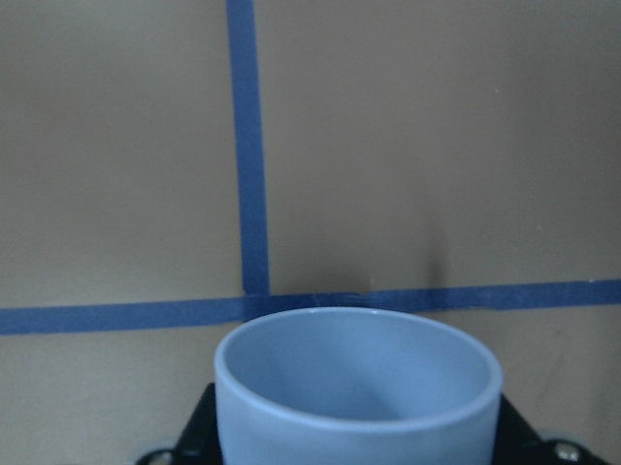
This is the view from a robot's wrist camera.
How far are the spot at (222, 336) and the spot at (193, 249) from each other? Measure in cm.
3.5
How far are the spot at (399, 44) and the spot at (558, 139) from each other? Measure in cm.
7.1
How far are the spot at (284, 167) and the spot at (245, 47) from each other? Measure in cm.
4.6
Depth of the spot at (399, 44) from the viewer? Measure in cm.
16.7
